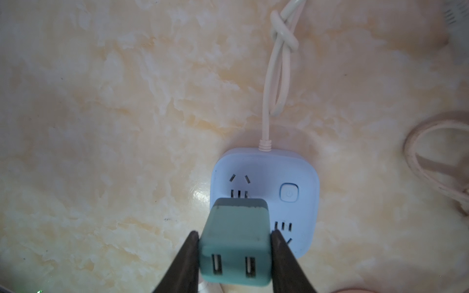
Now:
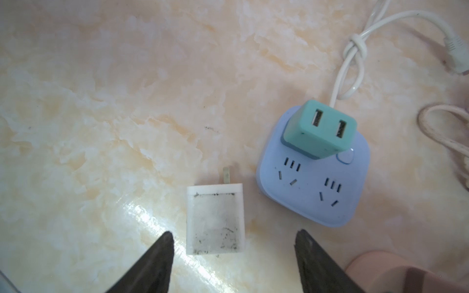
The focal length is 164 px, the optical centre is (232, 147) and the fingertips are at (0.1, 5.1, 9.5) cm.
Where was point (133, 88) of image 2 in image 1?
[92, 201]
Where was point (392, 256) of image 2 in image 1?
out of view
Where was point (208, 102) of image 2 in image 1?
[157, 196]
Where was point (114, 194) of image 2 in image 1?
[124, 281]
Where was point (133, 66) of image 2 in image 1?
[81, 180]
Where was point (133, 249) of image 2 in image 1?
out of view
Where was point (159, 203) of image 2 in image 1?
[156, 282]
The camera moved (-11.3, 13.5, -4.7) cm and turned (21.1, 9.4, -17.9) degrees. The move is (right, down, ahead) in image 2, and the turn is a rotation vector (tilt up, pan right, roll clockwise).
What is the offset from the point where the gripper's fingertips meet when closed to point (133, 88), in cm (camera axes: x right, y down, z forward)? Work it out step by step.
Same point in image 1: (92, 201)
Lens distortion: small
With the camera's turn undone = (92, 201) rotated by (-21.1, -9.4, 17.9) degrees = (-23, 225)
Shift in x = -23 - 133 = -156 px
Pixels from centre = -23 - 232 = -255 px
Depth = (focal length * move right - pixels from centre * move ahead) / shift = (164 * (-11.3) - (-255) * (-4.7)) / (-156) = (-1853.2 - 1198.5) / (-156) = -3051.7 / (-156) = 19.6 cm
Right of the camera ~ -11.9 cm
Down from the camera ~ -6.6 cm
Offset = (right, down, depth) - fingertips = (-11.9, -6.6, 19.6) - (0.1, 5.1, 9.5) = (-12.0, -11.7, 10.1) cm
Is that point where the fingertips would close? no
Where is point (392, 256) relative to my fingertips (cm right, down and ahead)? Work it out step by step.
Same point in image 1: out of view, so can't triangulate
Depth ~ 16.5 cm
Right of the camera ~ 16.1 cm
Down from the camera ~ 10.3 cm
Offset = (right, down, depth) - fingertips = (16.1, 10.3, 16.5) - (0.1, 5.1, 9.5) = (16.0, 5.2, 7.0) cm
Is that point where the fingertips would close? no
